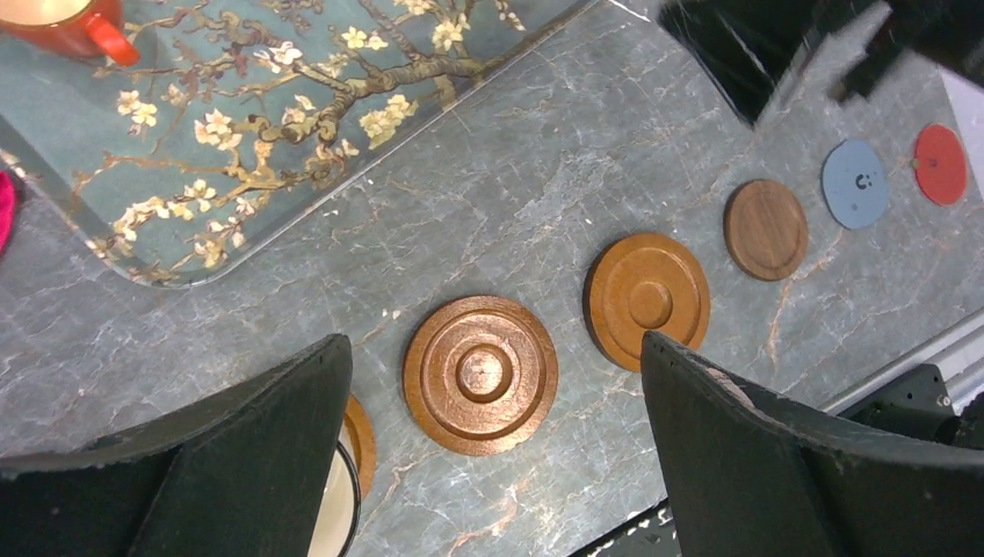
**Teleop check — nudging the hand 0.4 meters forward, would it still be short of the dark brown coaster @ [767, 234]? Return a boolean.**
false

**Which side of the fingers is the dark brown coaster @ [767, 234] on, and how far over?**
right by 0.237 meters

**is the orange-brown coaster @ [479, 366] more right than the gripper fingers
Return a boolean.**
false

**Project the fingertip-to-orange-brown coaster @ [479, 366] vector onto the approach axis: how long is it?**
about 0.094 meters

